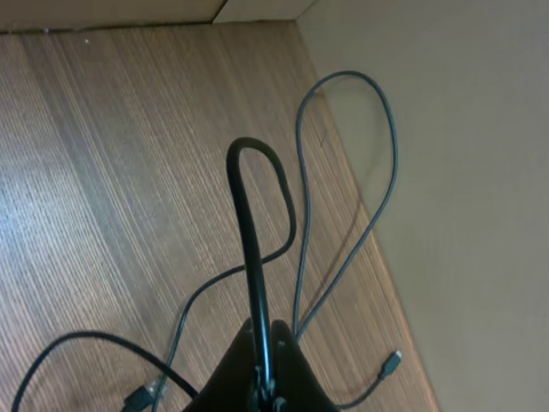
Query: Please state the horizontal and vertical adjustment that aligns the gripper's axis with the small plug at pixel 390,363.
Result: Shift 13 centimetres to the right and 26 centimetres down.
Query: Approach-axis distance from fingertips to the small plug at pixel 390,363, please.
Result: Roughly 22 centimetres.
